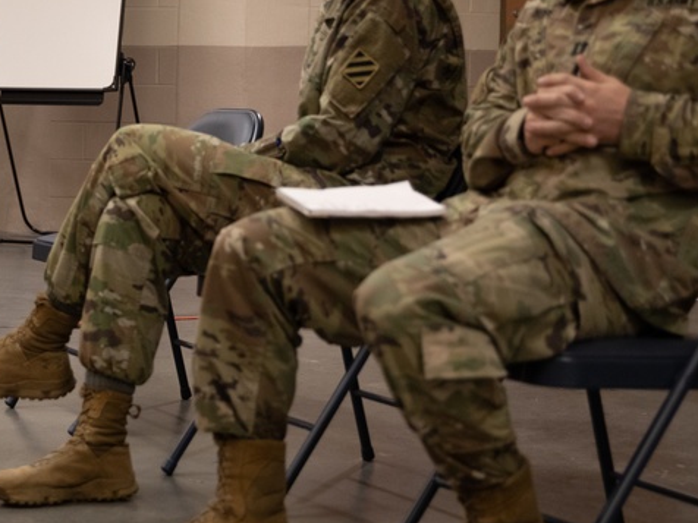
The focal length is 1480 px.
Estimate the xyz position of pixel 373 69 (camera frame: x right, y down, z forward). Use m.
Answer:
(0.04, -0.32, 2.50)

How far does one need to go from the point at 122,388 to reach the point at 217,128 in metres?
1.11

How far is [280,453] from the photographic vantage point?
2267 mm

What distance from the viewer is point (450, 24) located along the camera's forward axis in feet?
8.59

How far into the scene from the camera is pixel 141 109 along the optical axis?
723cm

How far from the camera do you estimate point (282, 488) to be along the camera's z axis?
229 cm

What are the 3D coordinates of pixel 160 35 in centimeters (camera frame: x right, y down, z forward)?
(-92, -111, 718)

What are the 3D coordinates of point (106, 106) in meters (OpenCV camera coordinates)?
(-1.20, -0.77, 7.21)

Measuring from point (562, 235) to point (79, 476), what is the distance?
1056 millimetres

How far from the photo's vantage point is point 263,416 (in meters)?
2.23

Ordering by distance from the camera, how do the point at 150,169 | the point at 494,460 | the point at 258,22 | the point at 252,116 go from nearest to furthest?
1. the point at 494,460
2. the point at 150,169
3. the point at 252,116
4. the point at 258,22

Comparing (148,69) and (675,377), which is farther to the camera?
(148,69)

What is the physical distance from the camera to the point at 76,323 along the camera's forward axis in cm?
275

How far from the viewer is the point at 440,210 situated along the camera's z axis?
2.23 meters

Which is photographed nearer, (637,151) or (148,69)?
(637,151)

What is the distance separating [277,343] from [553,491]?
35.6 inches

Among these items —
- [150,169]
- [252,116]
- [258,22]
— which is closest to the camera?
[150,169]

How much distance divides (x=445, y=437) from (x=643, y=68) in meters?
0.60

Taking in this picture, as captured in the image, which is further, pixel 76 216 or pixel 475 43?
pixel 475 43

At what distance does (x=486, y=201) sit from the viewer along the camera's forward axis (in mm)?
2308

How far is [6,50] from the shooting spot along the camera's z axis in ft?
22.4

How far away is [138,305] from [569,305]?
815 mm

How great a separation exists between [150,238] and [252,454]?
0.47m
